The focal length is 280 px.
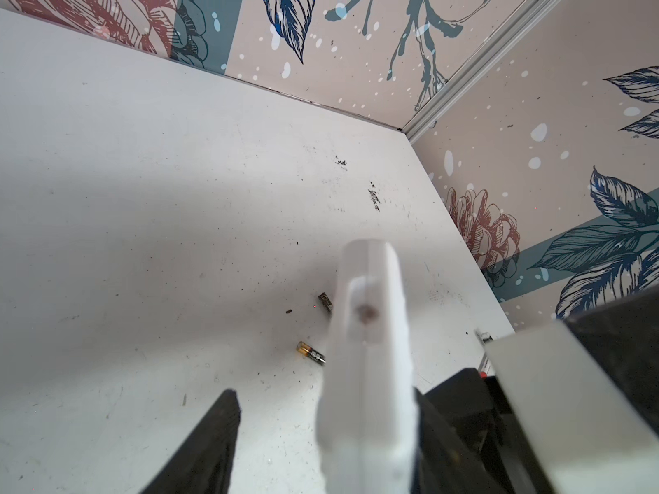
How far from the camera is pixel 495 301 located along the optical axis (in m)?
0.661

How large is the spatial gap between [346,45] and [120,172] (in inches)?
18.39

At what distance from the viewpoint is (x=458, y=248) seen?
2.202 feet

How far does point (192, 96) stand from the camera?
0.384 meters

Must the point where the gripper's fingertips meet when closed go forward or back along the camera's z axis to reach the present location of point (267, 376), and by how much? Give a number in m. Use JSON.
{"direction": "forward", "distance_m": 0.184}

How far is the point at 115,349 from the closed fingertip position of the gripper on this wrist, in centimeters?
20.7

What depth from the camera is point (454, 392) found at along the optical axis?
0.455 feet

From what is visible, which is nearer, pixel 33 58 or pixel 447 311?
pixel 33 58

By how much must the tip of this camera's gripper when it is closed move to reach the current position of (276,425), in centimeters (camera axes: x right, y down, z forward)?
(-4.5, 10.9, 16.9)

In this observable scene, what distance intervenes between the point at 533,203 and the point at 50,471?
83.2 centimetres

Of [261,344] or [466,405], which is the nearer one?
[466,405]

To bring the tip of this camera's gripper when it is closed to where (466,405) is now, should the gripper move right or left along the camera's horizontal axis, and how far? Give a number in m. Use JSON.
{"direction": "right", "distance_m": 0.067}

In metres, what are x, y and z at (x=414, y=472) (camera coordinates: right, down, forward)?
(0.021, 0.052, 0.071)

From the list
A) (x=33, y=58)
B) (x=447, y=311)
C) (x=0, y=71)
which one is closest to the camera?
(x=0, y=71)

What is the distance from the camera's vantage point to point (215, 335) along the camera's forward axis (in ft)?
0.871

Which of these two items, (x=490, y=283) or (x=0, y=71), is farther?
(x=490, y=283)

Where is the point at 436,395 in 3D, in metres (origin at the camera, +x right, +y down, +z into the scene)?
(0.053, 0.069, 0.143)

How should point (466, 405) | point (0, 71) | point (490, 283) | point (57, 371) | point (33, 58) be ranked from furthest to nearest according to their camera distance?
point (490, 283) > point (33, 58) > point (0, 71) > point (57, 371) > point (466, 405)

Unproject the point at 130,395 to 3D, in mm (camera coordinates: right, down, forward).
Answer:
(-154, 107, 210)

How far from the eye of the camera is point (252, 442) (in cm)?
24.6

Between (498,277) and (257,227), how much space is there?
0.641 meters

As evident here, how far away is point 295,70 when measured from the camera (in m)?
0.536

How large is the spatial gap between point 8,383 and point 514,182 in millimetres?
849

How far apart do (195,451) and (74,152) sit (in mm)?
321

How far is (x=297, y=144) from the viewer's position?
48.2 cm

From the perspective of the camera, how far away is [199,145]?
1.163 feet

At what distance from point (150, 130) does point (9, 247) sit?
17.8 centimetres
